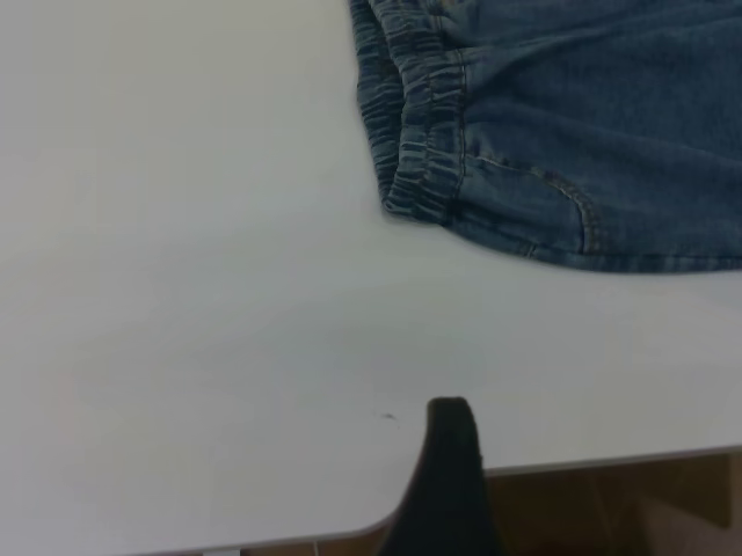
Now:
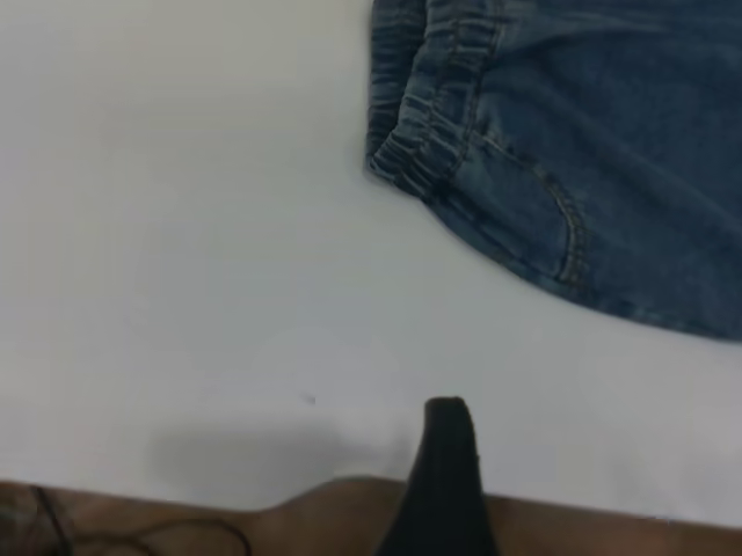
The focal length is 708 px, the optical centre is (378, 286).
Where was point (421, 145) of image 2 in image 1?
[424, 173]
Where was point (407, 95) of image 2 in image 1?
[403, 143]
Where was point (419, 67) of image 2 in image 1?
[407, 121]
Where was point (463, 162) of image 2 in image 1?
[464, 178]
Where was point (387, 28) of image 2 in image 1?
[374, 101]
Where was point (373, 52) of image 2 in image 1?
[367, 123]
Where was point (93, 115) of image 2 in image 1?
[158, 236]
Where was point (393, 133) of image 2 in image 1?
[397, 171]
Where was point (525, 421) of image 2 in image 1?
[593, 382]
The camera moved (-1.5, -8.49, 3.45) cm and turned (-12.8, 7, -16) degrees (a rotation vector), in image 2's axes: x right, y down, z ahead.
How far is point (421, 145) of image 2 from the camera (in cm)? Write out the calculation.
In image 1: (424, 173)
Lens distortion: small
With the camera's turn undone = (424, 173) rotated by (12.8, -7, 16) degrees = (392, 11)
Parallax in y = 11 - 145 = -134 px
Pixels from centre = 11 - 286 = -275 px
Depth = (focal length * move down - pixels from centre * move ahead) / parallax = (708 * (-8.49) - (-275) * 3.45) / (-134) = (-6010.92 - (-948.75)) / (-134) = -5062.17 / (-134) = 37.8 cm
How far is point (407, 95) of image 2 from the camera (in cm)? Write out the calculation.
In image 1: (403, 143)
Lens distortion: small
With the camera's turn undone = (403, 143) rotated by (12.8, -7, 16) degrees = (380, -29)
Parallax in y = -29 - 95 = -124 px
Pixels from centre = -29 - 286 = -315 px
Depth = (focal length * move down - pixels from centre * move ahead) / parallax = (708 * (-8.49) - (-315) * 3.45) / (-124) = (-6010.92 - (-1086.75)) / (-124) = -4924.17 / (-124) = 39.7 cm
